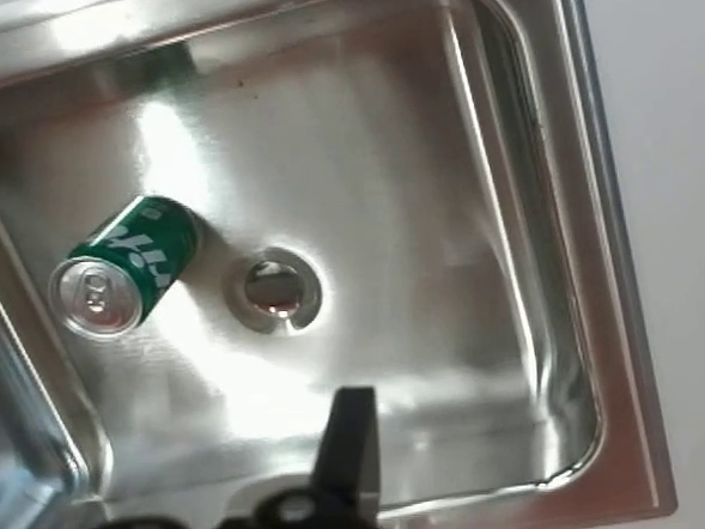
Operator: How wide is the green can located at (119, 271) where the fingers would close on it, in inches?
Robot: 2.1 in.
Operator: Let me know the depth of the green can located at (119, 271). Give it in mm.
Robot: 496 mm.
